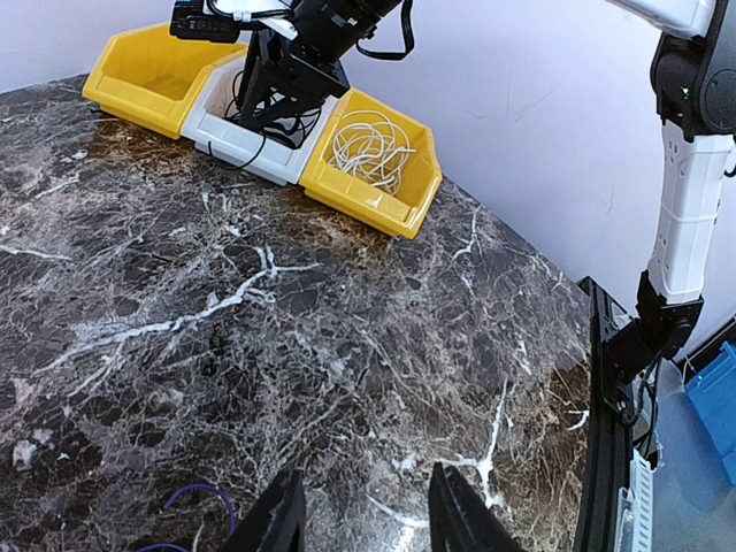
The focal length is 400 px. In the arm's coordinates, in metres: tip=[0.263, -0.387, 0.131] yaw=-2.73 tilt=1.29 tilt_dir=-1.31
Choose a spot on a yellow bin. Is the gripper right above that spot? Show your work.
Yellow bin: pixel (397, 215)
Spot straight below the gripper: (262, 542)
Gap right in the picture ≈ 0.073 m
Gap up in the picture ≈ 0.276 m
Picture right, in the arm's axes = (cos(yaw), sin(yaw)) = (cos(-2.73), sin(-2.73)) = (-0.916, -0.400)
Picture up, in the arm's axes = (-sin(yaw), cos(yaw)) = (0.400, -0.916)
Move = gap right · picture right + gap up · picture up = 0.073 · (-0.916, -0.400) + 0.276 · (0.400, -0.916) = (0.044, -0.282) m
Target = tip + move = (0.263, -0.387) + (0.044, -0.282) = (0.307, -0.669) m
Length of the move = √(0.044² + (-0.282)²) = 0.285 m
Lined up (within 0.02 m)? 0.285 ≥ 0.02, so no
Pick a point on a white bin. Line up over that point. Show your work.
White bin: pixel (280, 163)
Spot straight below the gripper: (262, 542)
Gap right in the picture ≈ -0.044 m (measured parallel to the ground, though from here the point appears right of the landing spot)
Gap up in the picture ≈ 0.285 m
Picture right, in the arm's axes = (cos(yaw), sin(yaw)) = (cos(-2.73), sin(-2.73)) = (-0.916, -0.400)
Picture up, in the arm's axes = (-sin(yaw), cos(yaw)) = (0.400, -0.916)
Move = gap right · picture right + gap up · picture up = -0.044 · (-0.916, -0.400) + 0.285 · (0.400, -0.916) = (0.154, -0.243) m
Target = tip + move = (0.263, -0.387) + (0.154, -0.243) = (0.417, -0.630) m
Length of the move = √(0.154² + (-0.243)²) = 0.288 m
Lined up already (within 0.02 m)? 0.288 ≥ 0.02, so no
